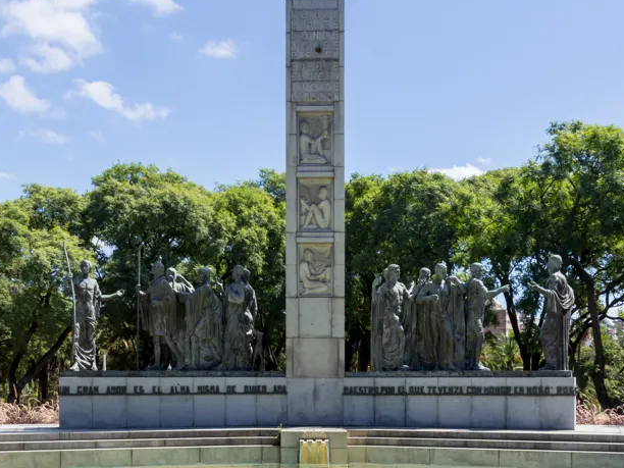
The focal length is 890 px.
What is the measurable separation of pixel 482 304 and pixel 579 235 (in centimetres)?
1148

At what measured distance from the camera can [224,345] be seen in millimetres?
18055

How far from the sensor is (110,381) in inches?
681

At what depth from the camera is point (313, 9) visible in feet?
59.3

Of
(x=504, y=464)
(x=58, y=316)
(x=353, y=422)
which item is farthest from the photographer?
(x=58, y=316)

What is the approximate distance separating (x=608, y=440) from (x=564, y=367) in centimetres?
279

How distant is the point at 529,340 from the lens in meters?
30.2

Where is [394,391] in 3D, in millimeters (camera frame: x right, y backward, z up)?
(1600, -17236, -3062)

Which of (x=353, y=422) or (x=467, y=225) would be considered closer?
(x=353, y=422)

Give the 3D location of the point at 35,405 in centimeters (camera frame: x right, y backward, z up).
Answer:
(-903, -2864, -558)

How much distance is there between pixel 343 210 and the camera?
17.8 meters

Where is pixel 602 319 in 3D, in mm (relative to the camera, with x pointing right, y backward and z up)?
(10280, -31574, -3043)

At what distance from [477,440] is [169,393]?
6.06m

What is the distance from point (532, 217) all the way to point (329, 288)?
12.7m

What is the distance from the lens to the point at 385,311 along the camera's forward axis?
17890 mm

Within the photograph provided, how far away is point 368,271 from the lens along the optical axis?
106 feet

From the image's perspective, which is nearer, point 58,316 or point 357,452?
point 357,452

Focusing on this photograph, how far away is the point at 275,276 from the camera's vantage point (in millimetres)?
31853

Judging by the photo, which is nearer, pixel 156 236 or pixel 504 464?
pixel 504 464

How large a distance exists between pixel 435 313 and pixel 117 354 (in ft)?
74.5

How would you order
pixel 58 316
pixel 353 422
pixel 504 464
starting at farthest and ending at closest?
pixel 58 316
pixel 353 422
pixel 504 464

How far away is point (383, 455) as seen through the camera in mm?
14933

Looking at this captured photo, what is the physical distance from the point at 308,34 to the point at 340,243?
13.9 feet
